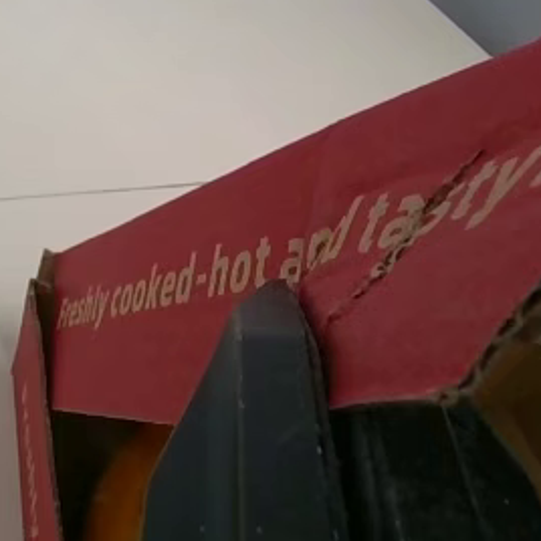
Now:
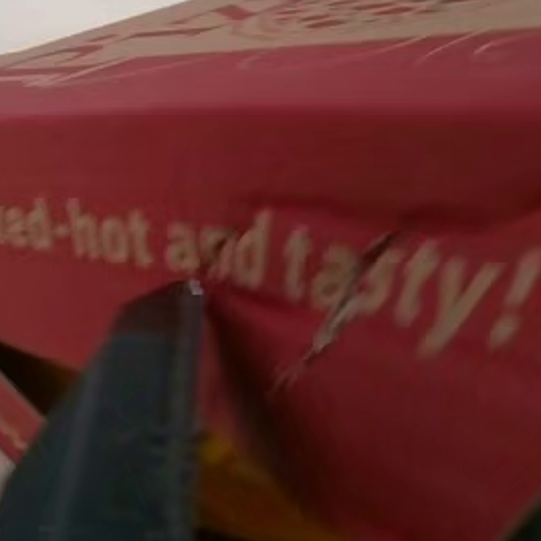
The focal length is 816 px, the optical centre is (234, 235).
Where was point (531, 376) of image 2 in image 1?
on the gripper
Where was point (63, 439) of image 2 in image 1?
on the gripper
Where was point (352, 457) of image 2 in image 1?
on the gripper
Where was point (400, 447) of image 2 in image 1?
on the gripper
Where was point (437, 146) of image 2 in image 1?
on the gripper
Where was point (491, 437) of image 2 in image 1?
on the gripper
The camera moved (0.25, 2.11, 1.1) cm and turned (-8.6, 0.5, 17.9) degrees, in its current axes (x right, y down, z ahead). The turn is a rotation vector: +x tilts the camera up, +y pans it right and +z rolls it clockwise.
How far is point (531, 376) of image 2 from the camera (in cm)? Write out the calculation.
Same point in image 1: it moves with the camera, so can't triangulate
Depth ≈ 6.4 cm
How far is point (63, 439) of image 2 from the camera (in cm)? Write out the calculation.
Same point in image 1: it moves with the camera, so can't triangulate
Depth ≈ 6.8 cm
